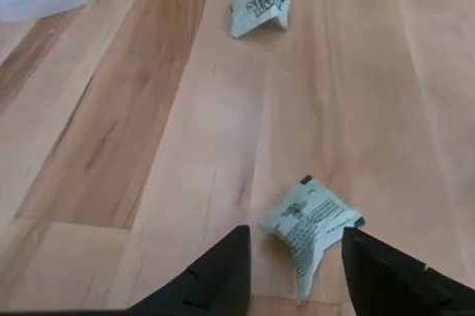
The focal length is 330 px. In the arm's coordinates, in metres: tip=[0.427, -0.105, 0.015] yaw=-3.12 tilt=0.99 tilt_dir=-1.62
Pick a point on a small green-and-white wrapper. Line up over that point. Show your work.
Small green-and-white wrapper: pixel (308, 220)
Spot straight below the gripper: (294, 256)
Gap right in the image ≈ 0.005 m
Gap up in the image ≈ 0.016 m
Image right, in the arm's axes = (cos(yaw), sin(yaw)) = (cos(-3.12), sin(-3.12)) = (-1.000, -0.022)
Image up, in the arm's axes = (-sin(yaw), cos(yaw)) = (0.022, -1.000)
Move = gap right · image right + gap up · image up = 0.005 · (-1.000, -0.022) + 0.016 · (0.022, -1.000) = (-0.005, -0.016) m
New position = tip + move = (0.427, -0.105) + (-0.005, -0.016) = (0.422, -0.121) m
Length of the move = √((-0.005)² + (-0.016)²) = 0.017 m
Lined up before moving (within 0.02 m)? 0.017 < 0.02, so yes
